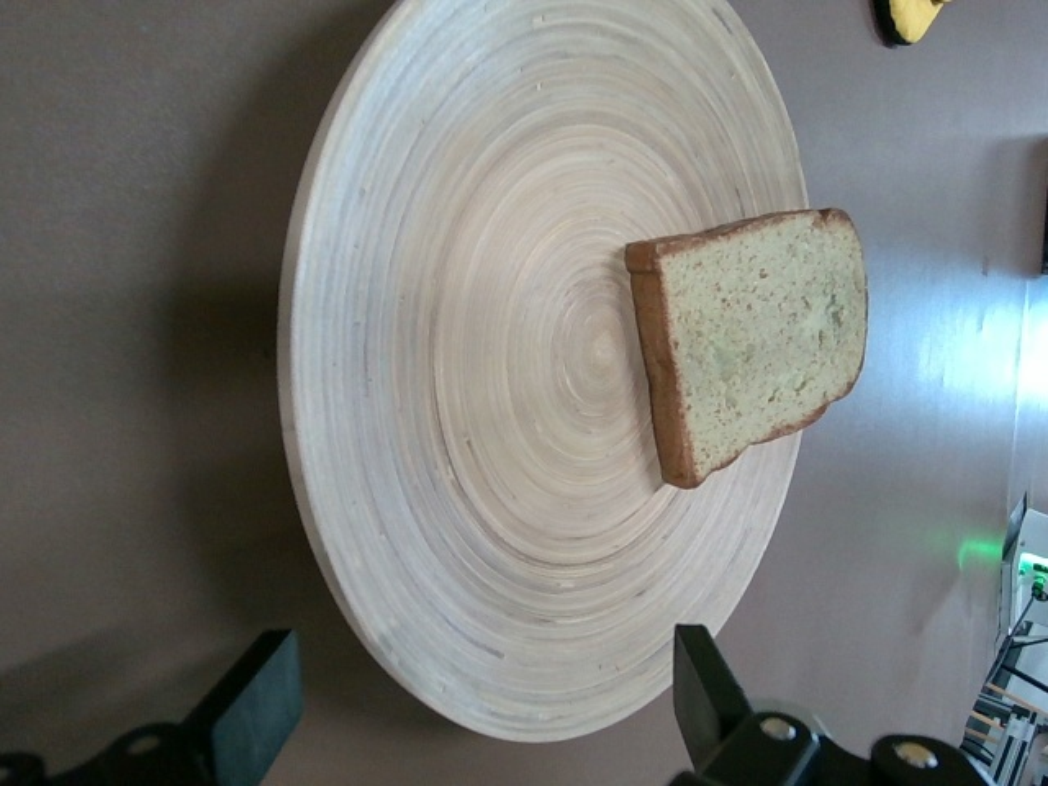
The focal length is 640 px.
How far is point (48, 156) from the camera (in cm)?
14.6
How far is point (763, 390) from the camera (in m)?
0.310
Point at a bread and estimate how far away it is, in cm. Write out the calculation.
Pixel: (750, 307)
Edges: (738, 223), (774, 437)
Size in pixels = sqrt((774 - 738)**2 + (437 - 223)**2) = 217 px
Physical size ~ 10.8 cm
Depth = focal length * physical size / size in pixels = 640 * 10.8 / 217 = 31.9 cm
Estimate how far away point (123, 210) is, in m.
0.157
